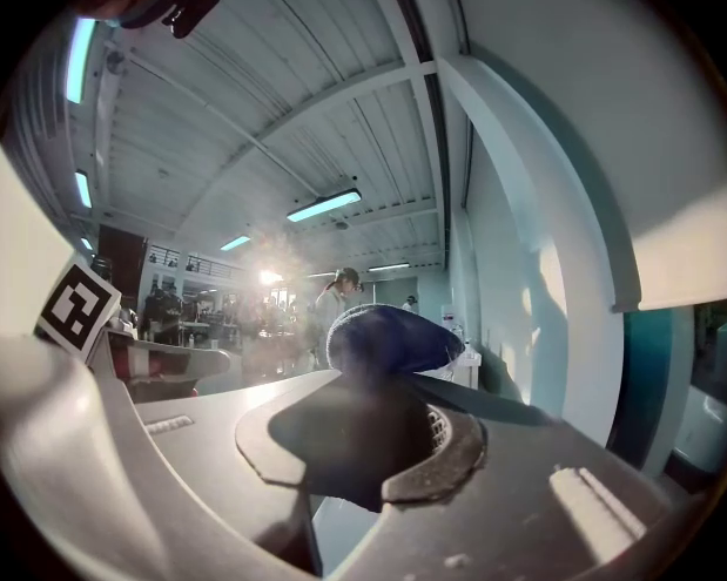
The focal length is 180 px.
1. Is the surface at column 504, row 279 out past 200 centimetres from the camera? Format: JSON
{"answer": false}
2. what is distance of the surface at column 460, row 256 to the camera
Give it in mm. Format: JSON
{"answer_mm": 1963}
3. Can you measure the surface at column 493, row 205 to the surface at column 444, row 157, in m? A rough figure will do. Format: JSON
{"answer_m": 0.90}
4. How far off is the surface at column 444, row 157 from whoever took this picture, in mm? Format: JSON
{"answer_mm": 1494}
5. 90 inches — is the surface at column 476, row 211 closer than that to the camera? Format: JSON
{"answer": true}
